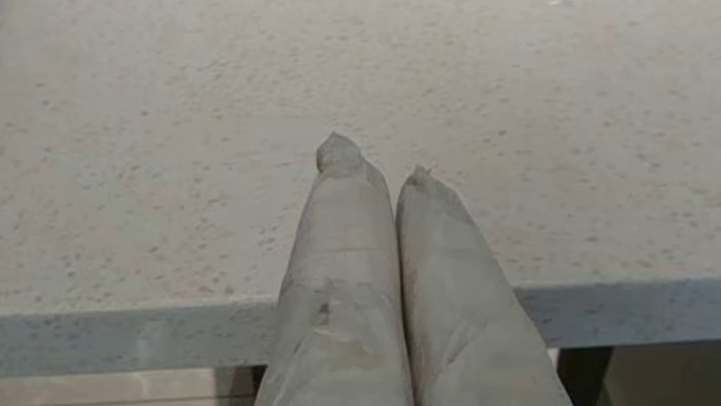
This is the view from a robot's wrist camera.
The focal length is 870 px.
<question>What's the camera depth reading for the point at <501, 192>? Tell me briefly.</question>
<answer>Close to 36.1 centimeters.</answer>
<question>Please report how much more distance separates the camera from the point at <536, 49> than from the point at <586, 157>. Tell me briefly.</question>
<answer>By about 6.0 centimeters.</answer>
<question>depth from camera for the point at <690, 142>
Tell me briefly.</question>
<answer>Approximately 39.1 centimeters.</answer>
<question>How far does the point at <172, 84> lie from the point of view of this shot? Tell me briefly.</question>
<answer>Roughly 40.7 centimeters from the viewpoint.</answer>
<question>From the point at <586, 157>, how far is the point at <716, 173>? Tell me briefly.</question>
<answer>Around 5.5 centimeters, point to point.</answer>
